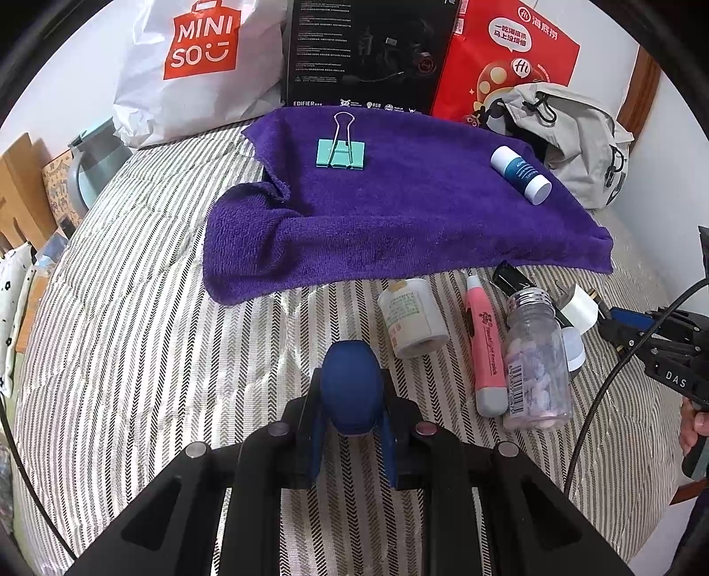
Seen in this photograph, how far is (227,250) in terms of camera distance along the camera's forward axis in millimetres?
116

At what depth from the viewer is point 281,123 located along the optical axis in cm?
21.2

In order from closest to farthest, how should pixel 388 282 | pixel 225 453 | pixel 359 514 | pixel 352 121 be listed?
pixel 225 453, pixel 359 514, pixel 388 282, pixel 352 121

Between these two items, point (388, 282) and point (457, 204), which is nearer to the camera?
point (388, 282)

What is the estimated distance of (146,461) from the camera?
0.296 feet

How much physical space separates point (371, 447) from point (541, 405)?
8.7cm

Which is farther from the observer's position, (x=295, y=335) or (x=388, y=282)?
(x=388, y=282)

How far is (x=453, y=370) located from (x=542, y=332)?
2.20 inches

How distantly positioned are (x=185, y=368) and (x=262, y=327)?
4.9cm

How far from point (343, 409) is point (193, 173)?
25.9cm

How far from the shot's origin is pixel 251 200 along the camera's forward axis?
0.125 m

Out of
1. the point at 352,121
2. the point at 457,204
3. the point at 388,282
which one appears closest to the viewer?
the point at 388,282

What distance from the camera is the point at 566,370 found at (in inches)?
4.08

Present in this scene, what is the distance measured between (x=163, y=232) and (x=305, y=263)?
13.0cm

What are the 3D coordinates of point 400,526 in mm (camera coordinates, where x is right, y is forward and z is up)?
(23, 91, -98)

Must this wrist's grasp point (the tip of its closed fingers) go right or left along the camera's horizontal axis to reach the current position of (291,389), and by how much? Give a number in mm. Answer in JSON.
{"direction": "left", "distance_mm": 28}

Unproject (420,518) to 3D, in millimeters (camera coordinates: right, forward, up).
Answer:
(32, 93, -96)

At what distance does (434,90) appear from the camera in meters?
0.285

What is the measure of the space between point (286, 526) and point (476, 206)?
26.7cm

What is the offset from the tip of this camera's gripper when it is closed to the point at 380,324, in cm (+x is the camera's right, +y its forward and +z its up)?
(1.7, 1.7, 2.5)

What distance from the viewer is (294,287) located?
0.501 feet

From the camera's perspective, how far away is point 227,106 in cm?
23.8

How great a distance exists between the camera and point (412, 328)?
4.68 inches

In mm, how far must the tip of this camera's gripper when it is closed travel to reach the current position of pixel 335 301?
45

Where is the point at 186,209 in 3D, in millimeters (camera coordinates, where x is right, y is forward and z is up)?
(-135, 185, 80)

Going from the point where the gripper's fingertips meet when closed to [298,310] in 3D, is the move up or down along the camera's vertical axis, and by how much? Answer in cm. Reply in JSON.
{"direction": "up", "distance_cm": 3.3}

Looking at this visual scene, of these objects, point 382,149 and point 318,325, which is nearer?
point 318,325
